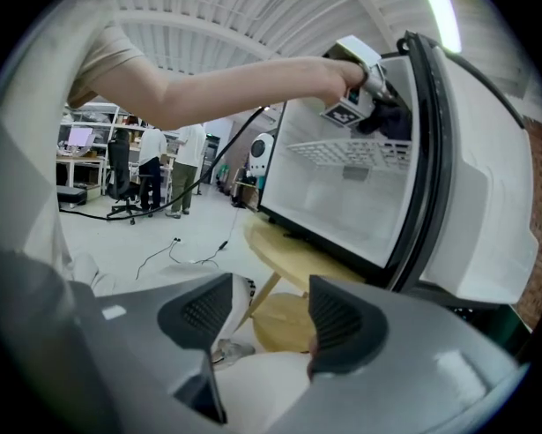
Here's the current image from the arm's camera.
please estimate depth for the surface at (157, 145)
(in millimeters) about 1470 millimeters
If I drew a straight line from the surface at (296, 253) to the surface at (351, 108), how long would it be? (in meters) about 0.274 meters
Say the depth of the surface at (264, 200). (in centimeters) about 45.4 centimeters
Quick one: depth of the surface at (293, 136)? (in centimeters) about 42.8 centimeters
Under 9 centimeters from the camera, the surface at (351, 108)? no
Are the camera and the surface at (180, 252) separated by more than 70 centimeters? yes
